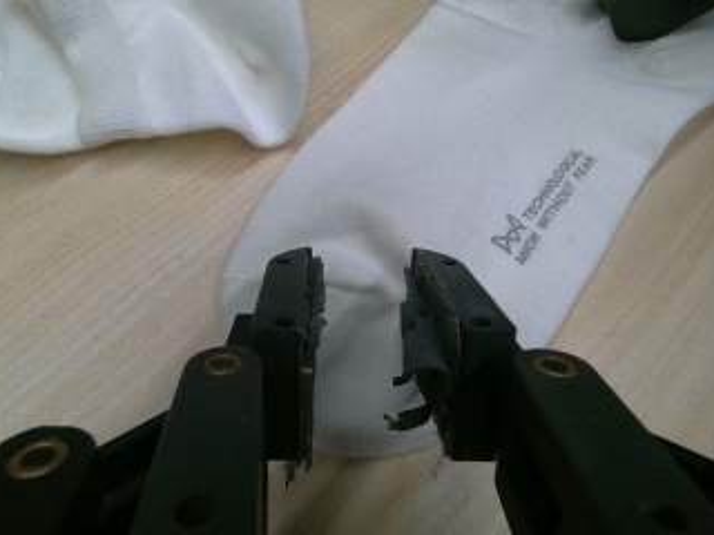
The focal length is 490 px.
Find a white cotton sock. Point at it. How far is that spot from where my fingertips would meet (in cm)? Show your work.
Where the fingertips would meet: pixel (362, 299), depth ≈ 11.4 cm
White cotton sock: pixel (480, 161), depth ≈ 13.8 cm
Forward = object depth - fingertip depth = 13.8 - 11.4 = 2.4 cm
Right of the fingertips ≈ 3.6 cm
Down from the fingertips ≈ -3.8 cm
Total distance = √(forward² + right² + down²) = √(2.4² + 3.6² + (-3.8)²) = 5.8 cm
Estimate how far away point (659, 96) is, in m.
0.150
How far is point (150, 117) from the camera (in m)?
0.125
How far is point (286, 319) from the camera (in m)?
0.072
